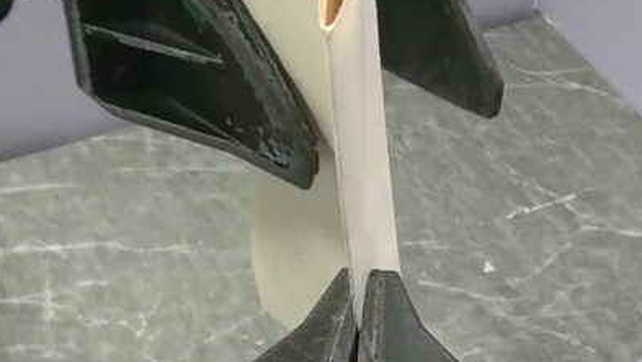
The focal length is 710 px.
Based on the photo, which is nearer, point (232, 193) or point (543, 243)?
point (543, 243)

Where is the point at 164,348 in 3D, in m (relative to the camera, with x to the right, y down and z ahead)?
(-0.133, 0.144, 0.625)

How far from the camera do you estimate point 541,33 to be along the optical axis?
898 millimetres

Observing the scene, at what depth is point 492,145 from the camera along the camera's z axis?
0.768 meters

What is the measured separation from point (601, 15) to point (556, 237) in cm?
31.0

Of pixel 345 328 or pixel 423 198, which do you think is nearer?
pixel 345 328

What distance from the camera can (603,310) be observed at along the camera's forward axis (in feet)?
2.044

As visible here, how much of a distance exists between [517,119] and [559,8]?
0.208 metres

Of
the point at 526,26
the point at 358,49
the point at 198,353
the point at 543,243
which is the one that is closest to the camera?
the point at 358,49

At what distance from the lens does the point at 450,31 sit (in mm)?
217

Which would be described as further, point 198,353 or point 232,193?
point 232,193

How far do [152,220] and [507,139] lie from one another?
0.384 m

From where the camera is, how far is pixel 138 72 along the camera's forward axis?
0.212 metres

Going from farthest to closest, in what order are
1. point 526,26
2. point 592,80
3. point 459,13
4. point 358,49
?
point 526,26 → point 592,80 → point 459,13 → point 358,49

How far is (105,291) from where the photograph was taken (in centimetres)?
66.7

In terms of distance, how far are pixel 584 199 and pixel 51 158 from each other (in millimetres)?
562

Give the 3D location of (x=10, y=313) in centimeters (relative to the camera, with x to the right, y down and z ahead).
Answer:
(-27.3, 11.8, 65.7)

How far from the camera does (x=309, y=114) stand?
17.6 centimetres

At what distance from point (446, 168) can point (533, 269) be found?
0.150 m

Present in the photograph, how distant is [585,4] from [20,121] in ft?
2.186

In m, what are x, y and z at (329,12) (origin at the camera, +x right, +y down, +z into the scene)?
(0.002, -0.033, 0.142)

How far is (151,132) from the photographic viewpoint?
805 millimetres

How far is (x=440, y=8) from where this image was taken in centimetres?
21.7
